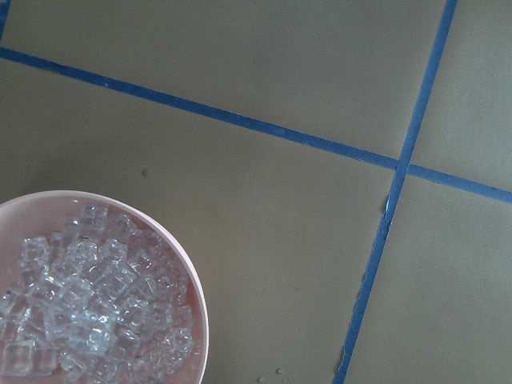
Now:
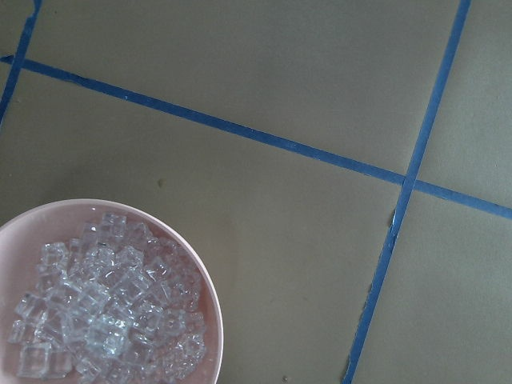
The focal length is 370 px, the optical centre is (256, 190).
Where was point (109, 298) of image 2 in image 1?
[92, 293]
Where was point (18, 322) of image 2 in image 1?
[0, 319]
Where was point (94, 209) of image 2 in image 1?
[75, 201]
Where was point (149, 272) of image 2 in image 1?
[133, 265]
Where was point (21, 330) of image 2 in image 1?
[2, 327]
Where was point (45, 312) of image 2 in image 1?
[28, 309]
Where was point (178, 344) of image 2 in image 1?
[166, 338]
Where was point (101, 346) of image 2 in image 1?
[84, 343]
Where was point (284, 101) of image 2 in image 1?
[271, 84]
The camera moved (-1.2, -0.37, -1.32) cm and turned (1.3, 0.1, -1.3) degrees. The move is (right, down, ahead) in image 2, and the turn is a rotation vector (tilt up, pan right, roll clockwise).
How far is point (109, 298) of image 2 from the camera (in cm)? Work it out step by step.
Same point in image 1: (92, 293)
Lens distortion: small
Corrected for the turn = (92, 293) rotated by (-1.3, -0.1, 1.3) degrees = (88, 298)
Shift in x = 88 - 109 = -21 px
Pixels from centre = 88 - 256 = -168 px
Depth = (focal length * move right - pixels from centre * move ahead) / shift = (370 * (-1.2) - (-168) * (-1.32)) / (-21) = (-444 - 221.76) / (-21) = -665.76 / (-21) = 31.7 cm
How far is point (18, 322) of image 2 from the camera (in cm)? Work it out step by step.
Same point in image 1: (0, 319)
Lens distortion: small
Corrected for the turn = (0, 319) rotated by (-1.3, -0.1, 1.3) degrees = (-6, 323)
Shift in x = -6 - 18 = -24 px
Pixels from centre = -6 - 256 = -262 px
Depth = (focal length * move right - pixels from centre * move ahead) / shift = (370 * (-1.2) - (-262) * (-1.32)) / (-24) = (-444 - 345.84) / (-24) = -789.84 / (-24) = 32.9 cm
